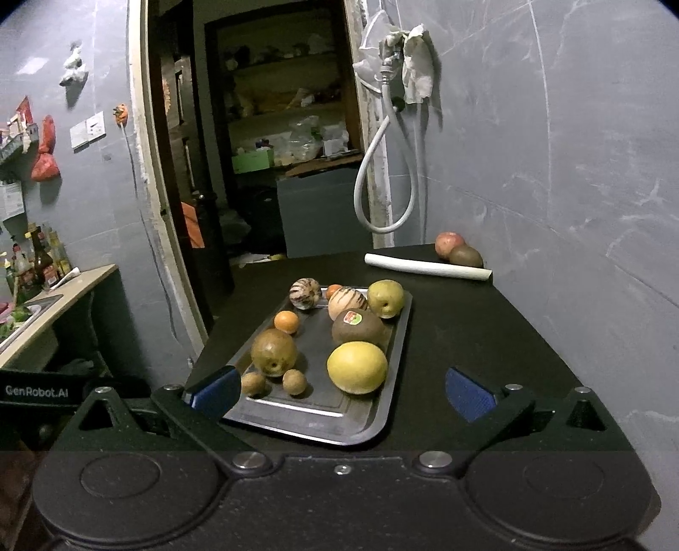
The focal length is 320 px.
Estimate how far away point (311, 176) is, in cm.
126.4
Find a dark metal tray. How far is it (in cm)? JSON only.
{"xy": [323, 423], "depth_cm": 30.2}
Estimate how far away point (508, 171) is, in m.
0.413
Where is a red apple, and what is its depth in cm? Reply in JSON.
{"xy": [450, 244], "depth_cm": 61.2}
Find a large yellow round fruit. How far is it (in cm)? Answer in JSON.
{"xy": [357, 367], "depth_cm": 31.4}
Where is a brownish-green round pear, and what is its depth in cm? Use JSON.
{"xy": [274, 352], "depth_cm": 35.3}
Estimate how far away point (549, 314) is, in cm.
36.2
